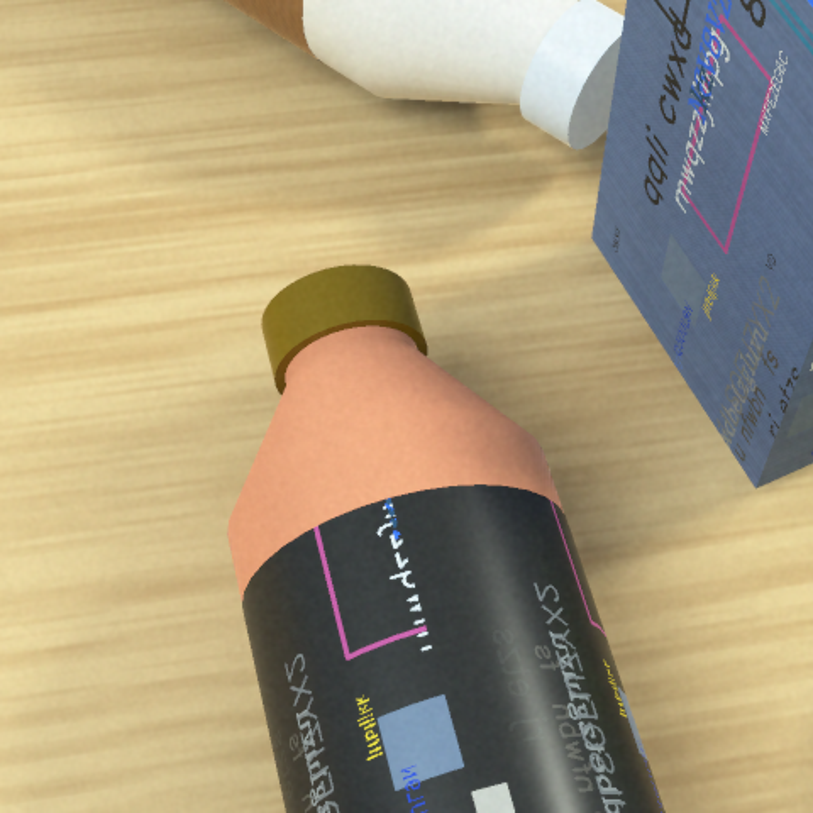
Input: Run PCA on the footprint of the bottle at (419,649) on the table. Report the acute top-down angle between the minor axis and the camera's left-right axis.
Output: roughly 13 degrees
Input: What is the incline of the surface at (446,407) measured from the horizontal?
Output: roughly 36 degrees
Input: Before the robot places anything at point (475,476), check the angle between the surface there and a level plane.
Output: roughly 23 degrees
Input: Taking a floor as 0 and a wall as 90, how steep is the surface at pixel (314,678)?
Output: roughly 45 degrees
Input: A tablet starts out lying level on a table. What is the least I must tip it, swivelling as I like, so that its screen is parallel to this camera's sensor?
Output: roughly 31 degrees
